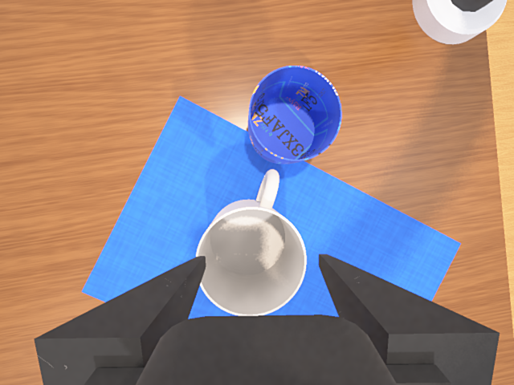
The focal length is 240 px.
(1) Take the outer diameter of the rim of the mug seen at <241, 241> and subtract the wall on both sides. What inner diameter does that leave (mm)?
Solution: 78 mm
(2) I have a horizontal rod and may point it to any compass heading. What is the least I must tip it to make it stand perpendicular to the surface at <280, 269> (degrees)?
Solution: 0 deg
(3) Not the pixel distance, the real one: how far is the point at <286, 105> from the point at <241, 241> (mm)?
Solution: 146 mm
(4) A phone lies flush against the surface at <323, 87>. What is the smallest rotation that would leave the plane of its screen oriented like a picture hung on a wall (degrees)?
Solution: 0 deg
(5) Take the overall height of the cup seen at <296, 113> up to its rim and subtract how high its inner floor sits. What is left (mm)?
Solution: 58 mm
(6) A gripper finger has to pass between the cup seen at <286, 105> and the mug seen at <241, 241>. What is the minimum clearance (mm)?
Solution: 8 mm
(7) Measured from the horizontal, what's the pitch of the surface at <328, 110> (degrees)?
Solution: 89 deg
